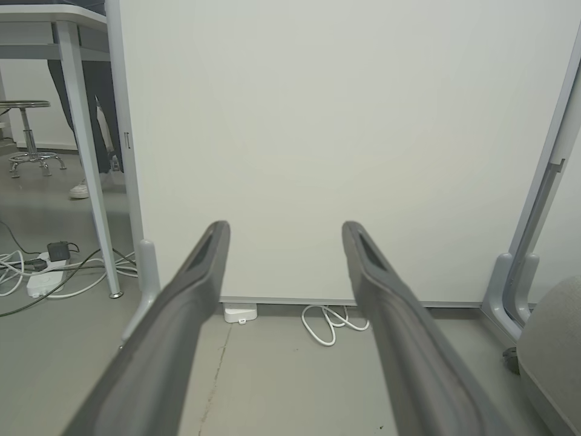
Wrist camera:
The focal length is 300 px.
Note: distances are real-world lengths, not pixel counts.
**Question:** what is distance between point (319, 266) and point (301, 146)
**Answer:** 321 mm.

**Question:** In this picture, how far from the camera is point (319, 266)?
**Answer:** 791 mm.

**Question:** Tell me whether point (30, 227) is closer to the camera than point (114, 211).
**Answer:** Yes.

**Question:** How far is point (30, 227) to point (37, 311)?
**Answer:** 774 mm.

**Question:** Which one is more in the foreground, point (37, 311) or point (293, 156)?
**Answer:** Point (293, 156).

